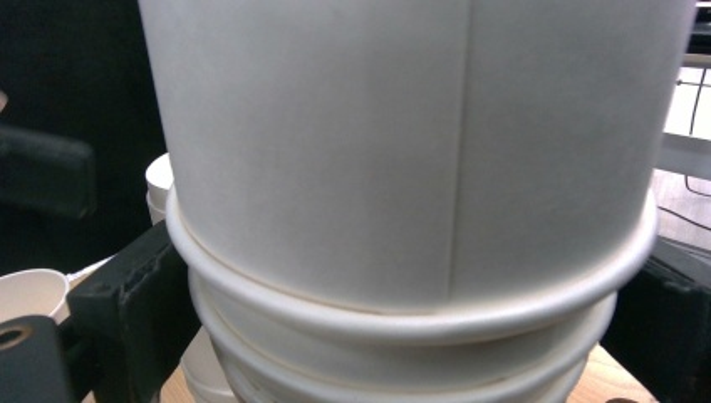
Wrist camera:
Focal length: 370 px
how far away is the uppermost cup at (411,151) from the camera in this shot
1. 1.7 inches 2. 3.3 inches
1
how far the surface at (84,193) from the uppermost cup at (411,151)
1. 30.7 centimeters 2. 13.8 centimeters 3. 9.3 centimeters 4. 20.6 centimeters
2
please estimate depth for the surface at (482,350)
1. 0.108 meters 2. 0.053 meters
2
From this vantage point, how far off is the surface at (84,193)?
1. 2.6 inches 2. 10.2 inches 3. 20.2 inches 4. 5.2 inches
4
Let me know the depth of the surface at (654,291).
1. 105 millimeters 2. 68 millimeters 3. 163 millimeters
2
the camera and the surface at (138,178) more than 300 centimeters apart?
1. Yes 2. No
2
